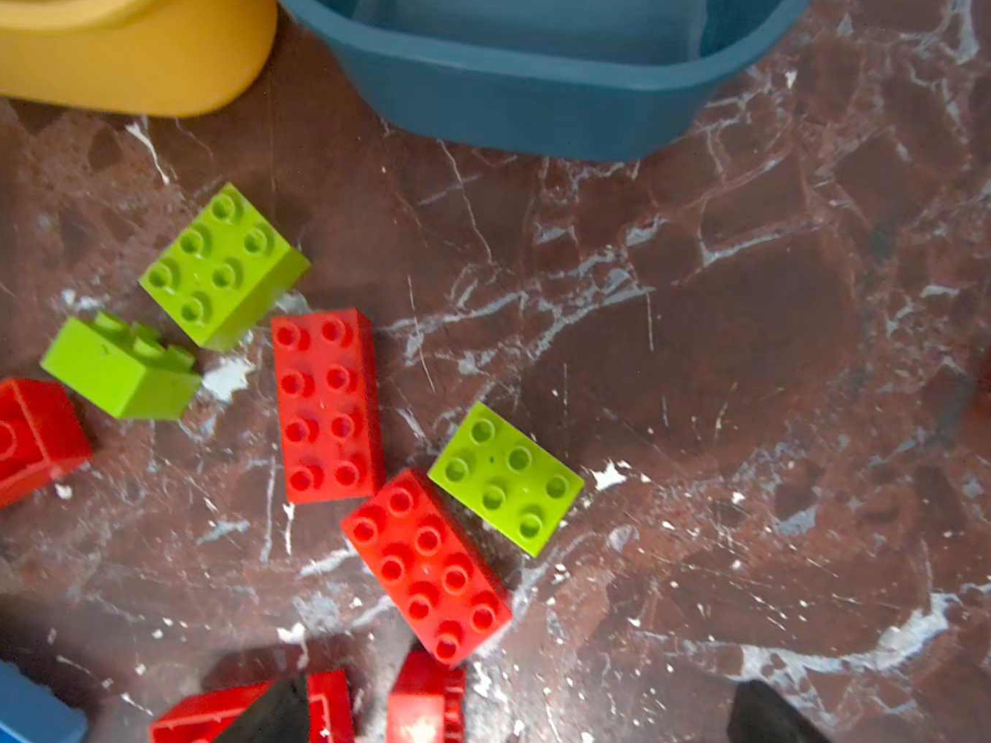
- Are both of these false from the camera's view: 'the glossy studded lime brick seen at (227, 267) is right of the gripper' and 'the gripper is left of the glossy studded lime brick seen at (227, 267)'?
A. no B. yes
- B.
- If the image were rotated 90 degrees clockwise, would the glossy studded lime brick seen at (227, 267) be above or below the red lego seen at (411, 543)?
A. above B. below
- A.
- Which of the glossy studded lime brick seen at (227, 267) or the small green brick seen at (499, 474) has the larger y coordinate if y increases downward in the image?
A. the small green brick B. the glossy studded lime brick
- A.
